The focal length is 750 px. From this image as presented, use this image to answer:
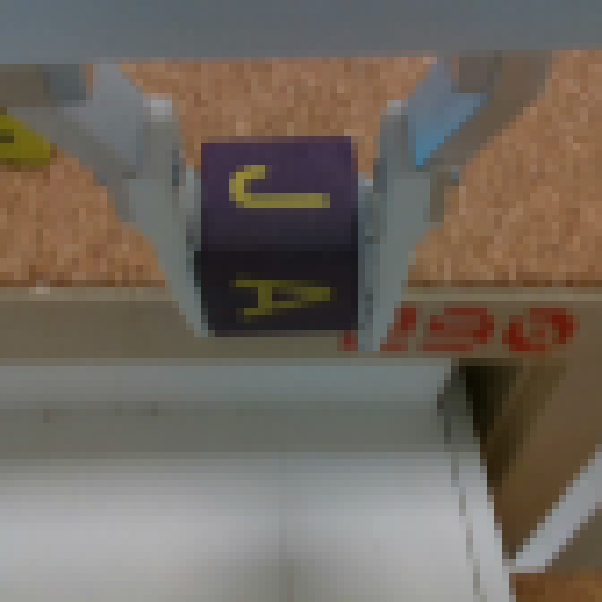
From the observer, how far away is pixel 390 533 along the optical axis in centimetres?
29.2

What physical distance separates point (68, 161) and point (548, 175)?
0.166m

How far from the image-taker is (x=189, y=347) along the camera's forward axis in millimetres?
247

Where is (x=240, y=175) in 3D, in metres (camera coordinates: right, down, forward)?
(-0.015, -0.029, 0.169)

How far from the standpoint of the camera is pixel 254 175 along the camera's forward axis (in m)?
0.169

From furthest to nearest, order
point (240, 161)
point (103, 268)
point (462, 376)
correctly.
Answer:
point (462, 376) > point (103, 268) > point (240, 161)

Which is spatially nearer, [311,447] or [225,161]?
[225,161]

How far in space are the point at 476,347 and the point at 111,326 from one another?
0.121m

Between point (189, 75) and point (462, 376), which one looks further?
point (462, 376)

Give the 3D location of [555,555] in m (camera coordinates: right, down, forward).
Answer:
(0.158, 0.162, 0.485)

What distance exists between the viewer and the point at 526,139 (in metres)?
0.280

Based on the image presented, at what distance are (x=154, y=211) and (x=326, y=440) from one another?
18.5cm

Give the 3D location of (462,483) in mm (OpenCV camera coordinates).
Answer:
(63, 74, 308)

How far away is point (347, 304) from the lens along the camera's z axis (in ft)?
0.592

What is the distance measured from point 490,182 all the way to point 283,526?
0.493 feet

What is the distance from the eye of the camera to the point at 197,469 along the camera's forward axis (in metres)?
0.302

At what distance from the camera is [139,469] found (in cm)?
30.0

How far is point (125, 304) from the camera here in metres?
0.229

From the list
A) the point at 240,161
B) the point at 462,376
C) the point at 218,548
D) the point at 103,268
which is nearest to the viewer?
the point at 240,161

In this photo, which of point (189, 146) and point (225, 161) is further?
point (189, 146)

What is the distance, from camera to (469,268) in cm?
23.9

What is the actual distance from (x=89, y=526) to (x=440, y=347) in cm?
14.7

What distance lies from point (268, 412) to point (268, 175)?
170mm
